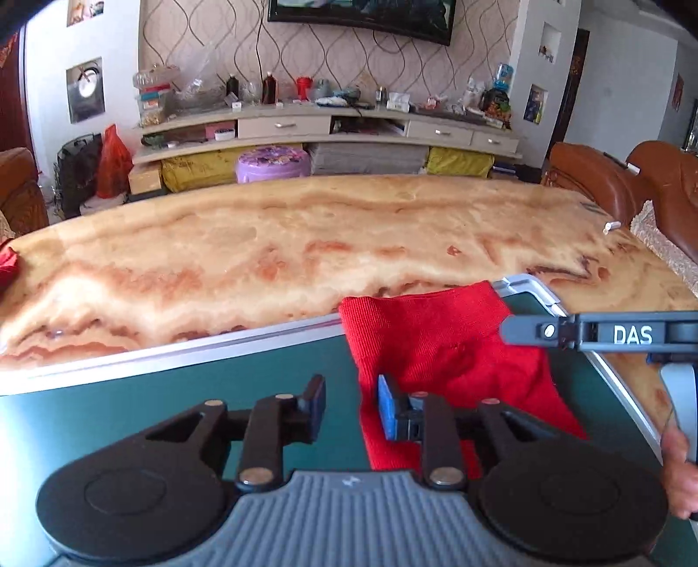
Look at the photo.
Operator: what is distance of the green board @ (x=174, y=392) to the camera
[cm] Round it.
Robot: 17 centimeters
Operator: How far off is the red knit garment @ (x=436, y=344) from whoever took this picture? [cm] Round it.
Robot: 19 centimeters
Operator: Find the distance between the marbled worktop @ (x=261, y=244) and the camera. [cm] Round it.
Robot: 31 centimeters
